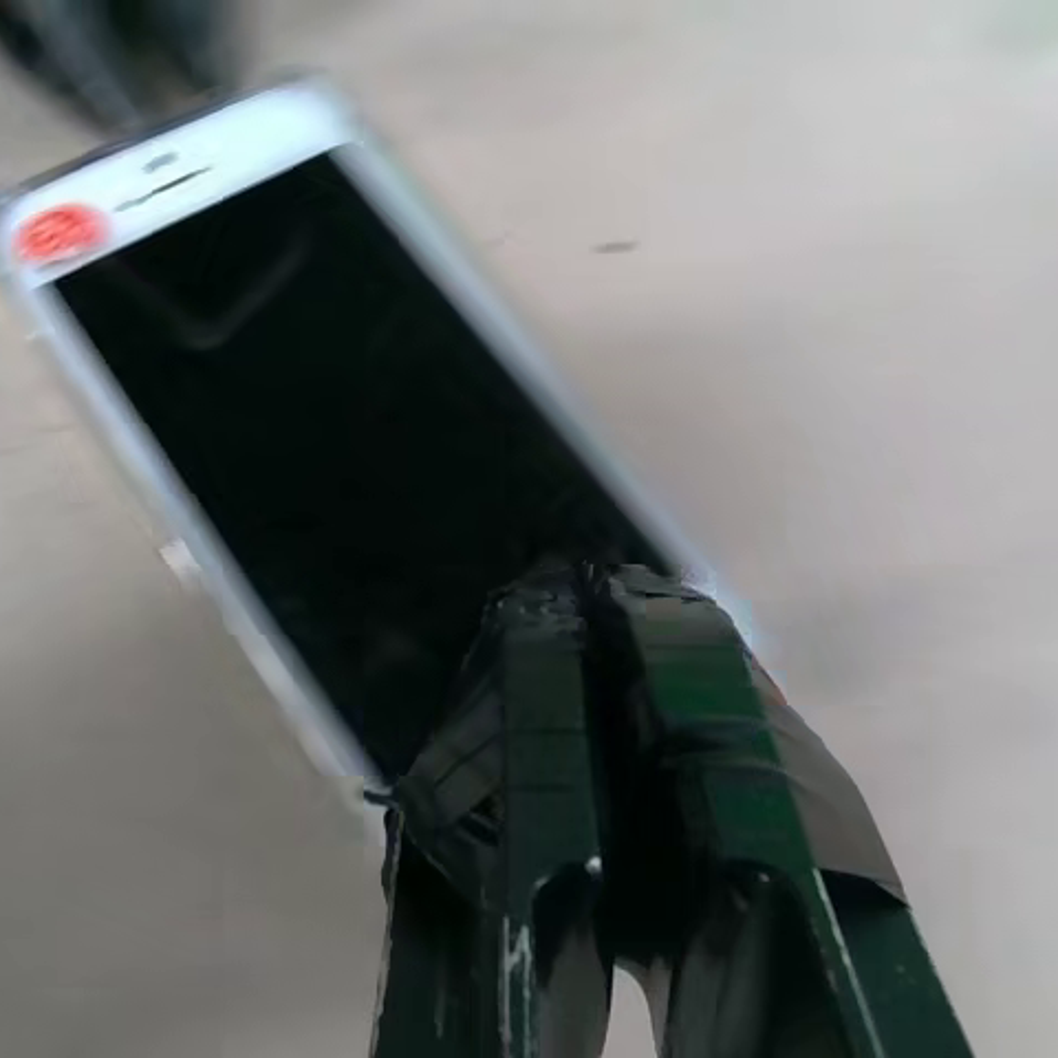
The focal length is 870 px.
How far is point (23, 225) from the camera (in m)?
0.129
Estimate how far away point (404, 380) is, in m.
0.130
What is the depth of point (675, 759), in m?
0.060
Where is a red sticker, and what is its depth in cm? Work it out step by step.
Position in the image: (60, 232)
Edges: (18, 244), (103, 222)
Span in pixels = √((103 − 18)² + (244 − 222)²) = 88 px
Actual span ≈ 1.3 cm
Depth = focal length × actual span / span in pixels = 870 × 1.3 / 88 = 12.9 cm
